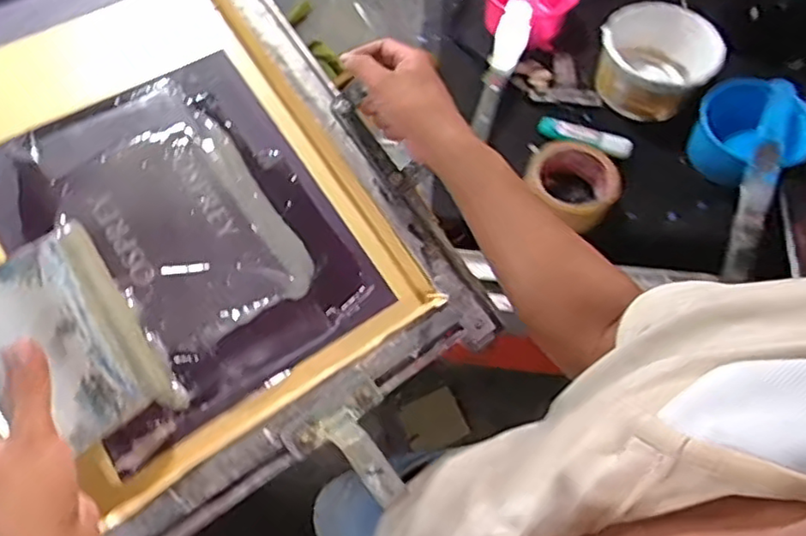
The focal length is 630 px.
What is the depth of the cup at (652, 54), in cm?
77.0
